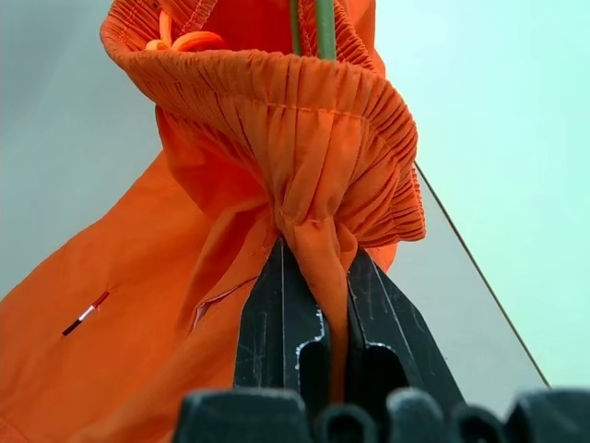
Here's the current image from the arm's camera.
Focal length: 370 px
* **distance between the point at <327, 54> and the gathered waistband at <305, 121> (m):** 0.025
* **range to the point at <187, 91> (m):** 0.077
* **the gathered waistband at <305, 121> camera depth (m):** 0.062
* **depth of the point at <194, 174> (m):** 0.133
